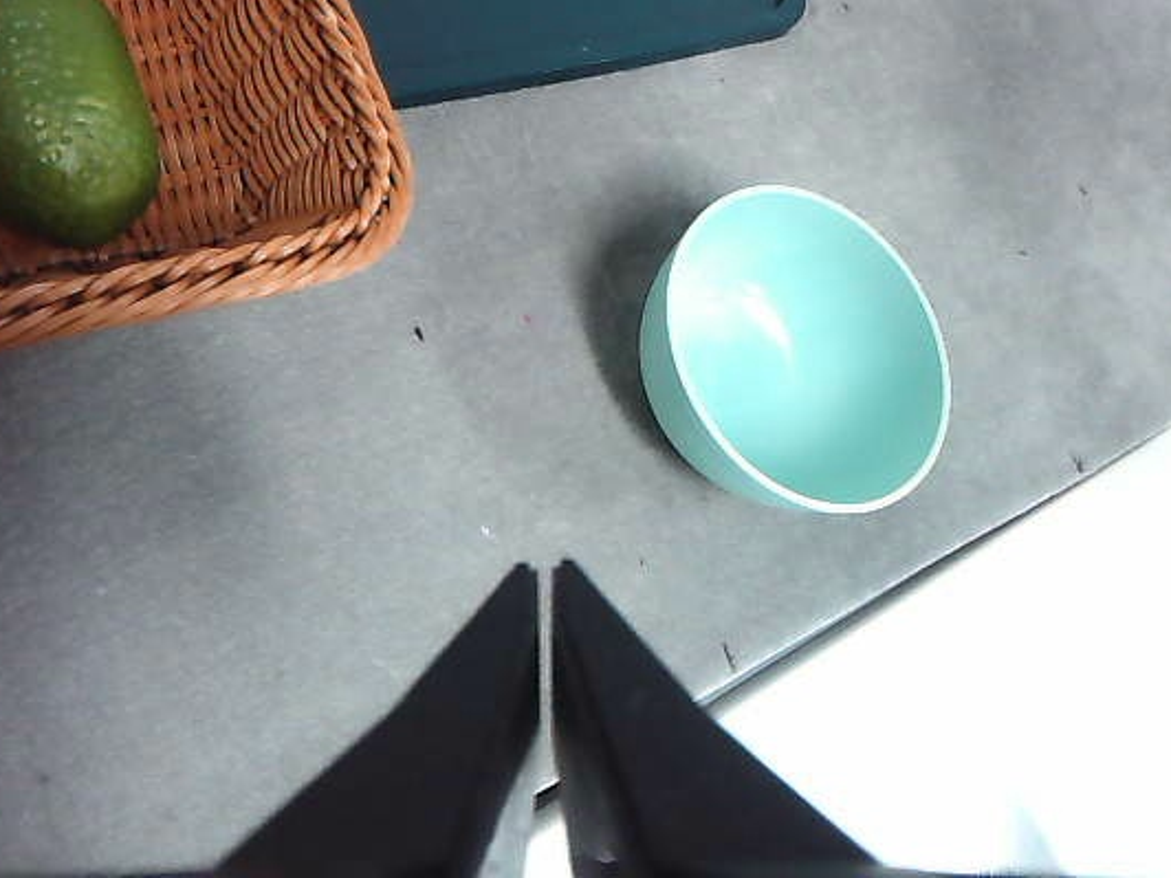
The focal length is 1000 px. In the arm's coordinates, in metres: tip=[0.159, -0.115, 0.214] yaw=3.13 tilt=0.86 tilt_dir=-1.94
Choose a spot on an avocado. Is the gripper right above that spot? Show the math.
Avocado: pixel (38, 95)
Where the gripper would land: (290, 720)
Gap right in the picture ≈ -0.090 m
Gap up in the picture ≈ 0.142 m
Picture right, in the arm's axes = (cos(yaw), sin(yaw)) = (cos(3.13), sin(3.13)) = (-1.000, 0.012)
Picture up, in the arm's axes = (-sin(yaw), cos(yaw)) = (-0.012, -1.000)
Move = gap right × picture right + gap up × picture up = -0.090 × (-1.000, 0.012) + 0.142 × (-0.012, -1.000) = (0.088, -0.143) m
Goal = tip + move = (0.159, -0.115) + (0.088, -0.143) = (0.247, -0.258) m
Distance to move = √(0.088² + (-0.143)²) = 0.168 m
Lined up (within 0.02 m)? 0.168 ≥ 0.02, so no
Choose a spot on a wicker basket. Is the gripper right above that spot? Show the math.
Wicker basket: pixel (300, 86)
Where the gripper would land: (290, 720)
Gap right in the picture ≈ -0.024 m
Gap up in the picture ≈ 0.180 m
Picture right, in the arm's axes = (cos(yaw), sin(yaw)) = (cos(3.13), sin(3.13)) = (-1.000, 0.012)
Picture up, in the arm's axes = (-sin(yaw), cos(yaw)) = (-0.012, -1.000)
Move = gap right × picture right + gap up × picture up = -0.024 × (-1.000, 0.012) + 0.180 × (-0.012, -1.000) = (0.022, -0.180) m
Goal = tip + move = (0.159, -0.115) + (0.022, -0.180) = (0.181, -0.295) m
Distance to move = √(0.022² + (-0.180)²) = 0.181 m
Lined up (within 0.02 m)? 0.181 ≥ 0.02, so no
